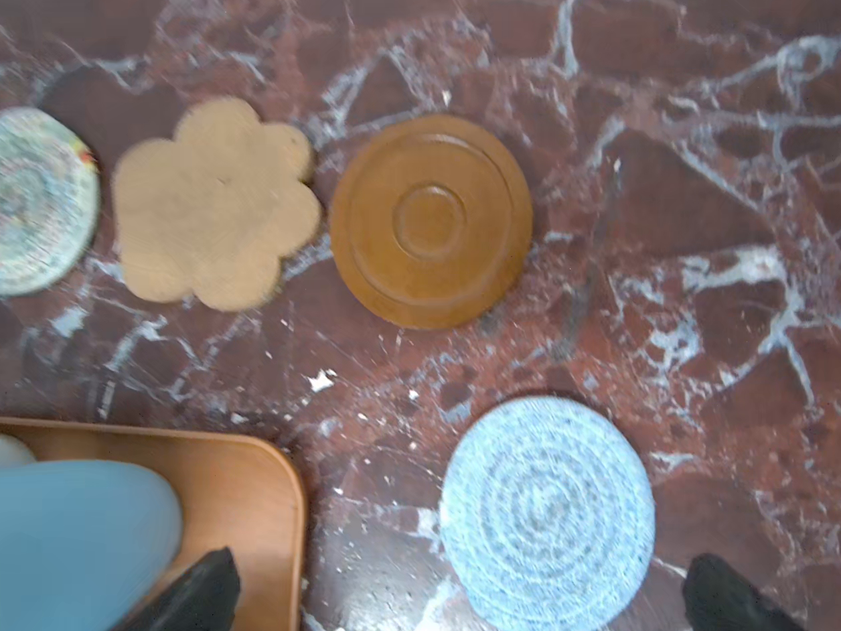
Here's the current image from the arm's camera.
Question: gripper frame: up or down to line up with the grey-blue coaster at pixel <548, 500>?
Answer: The gripper should go down.

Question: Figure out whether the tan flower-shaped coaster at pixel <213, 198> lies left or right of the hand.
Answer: Left, as far as I can tell.

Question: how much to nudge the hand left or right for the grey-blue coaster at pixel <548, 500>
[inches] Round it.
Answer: That's 2 inches to the right.

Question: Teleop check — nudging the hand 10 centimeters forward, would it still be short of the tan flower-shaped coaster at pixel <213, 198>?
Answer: yes

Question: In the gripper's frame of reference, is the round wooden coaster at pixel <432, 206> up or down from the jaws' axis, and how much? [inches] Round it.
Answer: The gripper should go 1 inch up.

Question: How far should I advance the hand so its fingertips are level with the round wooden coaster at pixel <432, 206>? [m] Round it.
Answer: 0.18 meters forward.

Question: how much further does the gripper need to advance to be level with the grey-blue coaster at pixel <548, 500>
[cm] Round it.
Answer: 10 centimeters.

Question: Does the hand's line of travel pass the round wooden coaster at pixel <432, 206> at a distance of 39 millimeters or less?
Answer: yes

